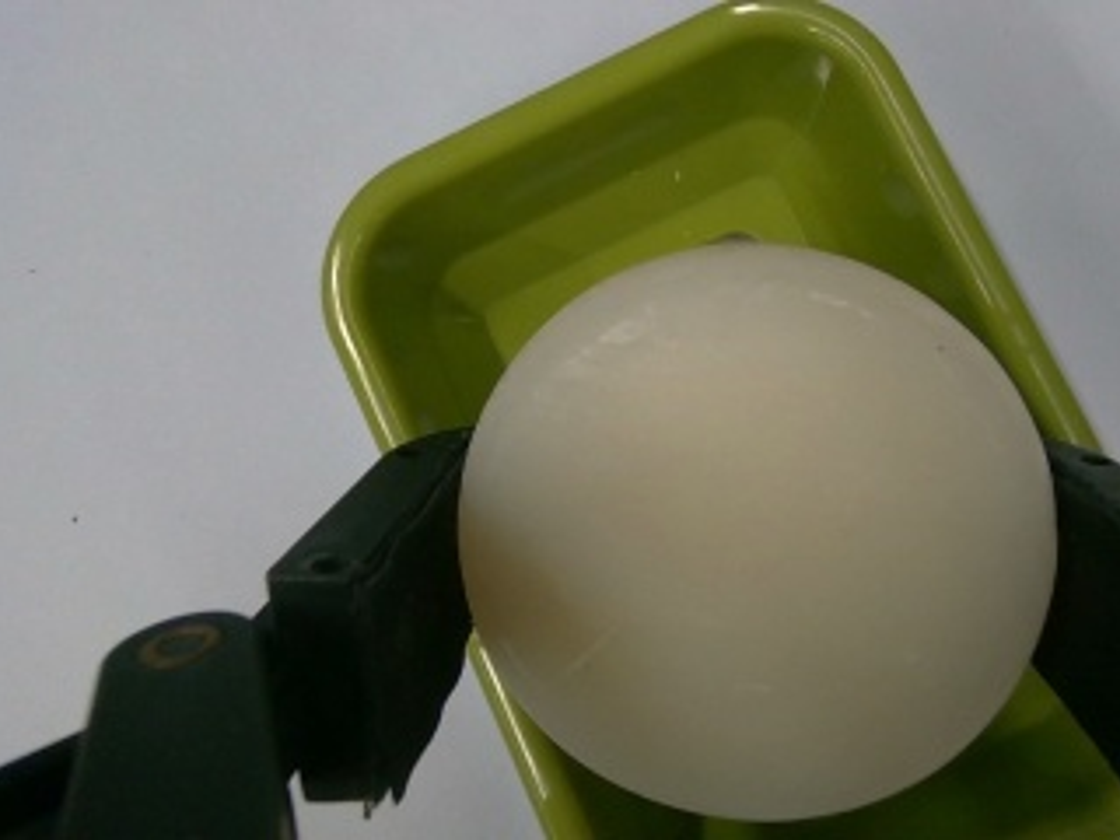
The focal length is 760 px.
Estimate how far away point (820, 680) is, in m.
0.07
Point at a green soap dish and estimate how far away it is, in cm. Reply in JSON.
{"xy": [743, 131], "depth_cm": 12.7}
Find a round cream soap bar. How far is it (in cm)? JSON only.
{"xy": [761, 519], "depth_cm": 7.1}
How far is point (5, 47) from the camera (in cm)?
16.0
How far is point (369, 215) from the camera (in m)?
0.11
